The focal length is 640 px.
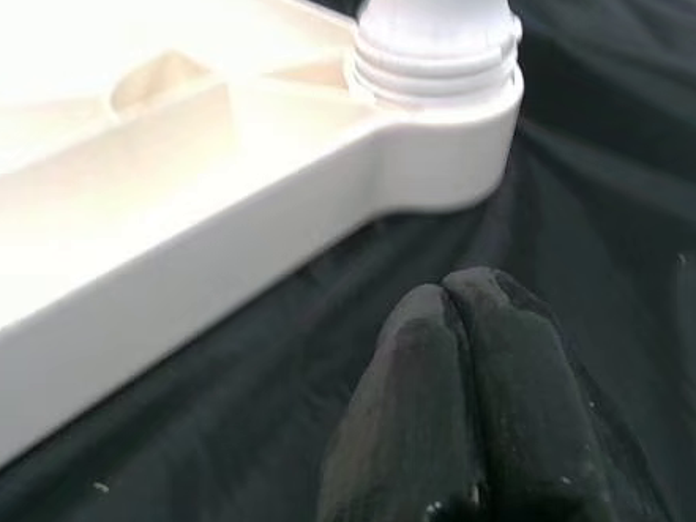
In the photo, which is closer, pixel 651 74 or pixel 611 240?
pixel 611 240

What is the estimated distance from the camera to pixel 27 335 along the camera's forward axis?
135 millimetres

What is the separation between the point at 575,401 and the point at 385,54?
131 mm

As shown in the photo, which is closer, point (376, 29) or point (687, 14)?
point (376, 29)

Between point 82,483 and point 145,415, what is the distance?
18 millimetres

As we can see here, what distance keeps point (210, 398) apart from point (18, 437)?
0.130 ft

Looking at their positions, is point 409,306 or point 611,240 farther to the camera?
point 611,240

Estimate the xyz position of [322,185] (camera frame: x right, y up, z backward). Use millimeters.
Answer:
(-7, 21, -173)

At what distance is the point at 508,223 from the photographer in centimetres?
19.3

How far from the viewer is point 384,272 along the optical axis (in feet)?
0.581

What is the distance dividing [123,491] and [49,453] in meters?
0.021

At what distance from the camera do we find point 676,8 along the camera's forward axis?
331mm

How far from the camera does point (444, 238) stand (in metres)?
0.187

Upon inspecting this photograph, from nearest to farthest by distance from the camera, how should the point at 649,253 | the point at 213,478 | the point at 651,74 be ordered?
the point at 213,478, the point at 649,253, the point at 651,74

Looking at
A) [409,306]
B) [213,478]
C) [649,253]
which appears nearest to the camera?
[409,306]

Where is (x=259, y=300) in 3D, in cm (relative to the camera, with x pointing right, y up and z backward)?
(-2.3, -1.0, -17.3)

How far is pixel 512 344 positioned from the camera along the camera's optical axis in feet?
0.219

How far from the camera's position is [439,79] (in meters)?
0.170

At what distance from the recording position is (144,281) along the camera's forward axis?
14.8 centimetres

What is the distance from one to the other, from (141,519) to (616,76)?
0.243 meters

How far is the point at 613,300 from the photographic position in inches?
6.63

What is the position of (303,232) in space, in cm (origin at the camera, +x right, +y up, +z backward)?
(-1.2, 0.8, -17.7)

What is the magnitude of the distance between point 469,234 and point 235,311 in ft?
0.235
